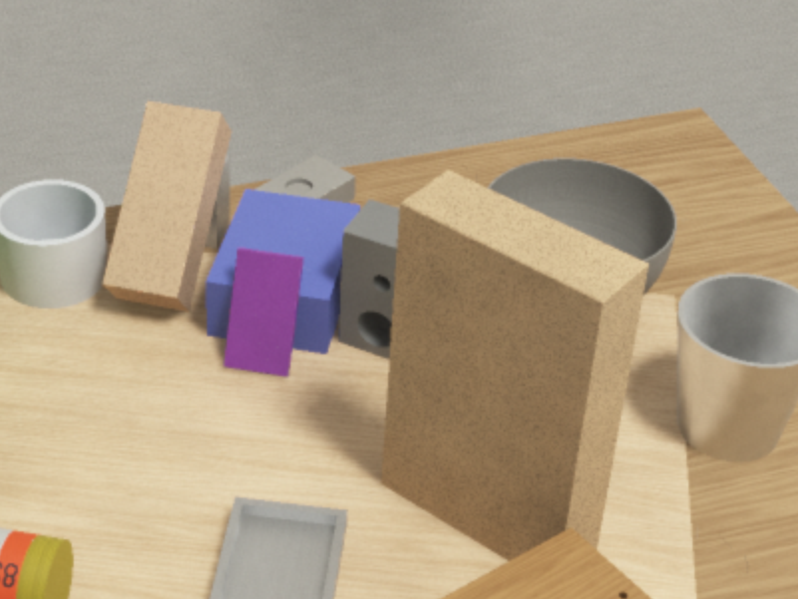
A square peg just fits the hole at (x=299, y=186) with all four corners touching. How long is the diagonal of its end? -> About 2.0 centimetres
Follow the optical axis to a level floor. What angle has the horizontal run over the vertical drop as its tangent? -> About 52°
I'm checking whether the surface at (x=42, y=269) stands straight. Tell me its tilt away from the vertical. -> About 1°
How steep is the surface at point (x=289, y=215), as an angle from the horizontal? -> About 0°
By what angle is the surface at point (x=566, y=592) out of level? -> About 0°
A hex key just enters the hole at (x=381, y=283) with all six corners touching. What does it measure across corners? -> About 1.2 centimetres
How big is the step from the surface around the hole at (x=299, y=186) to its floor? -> About 0.4 centimetres
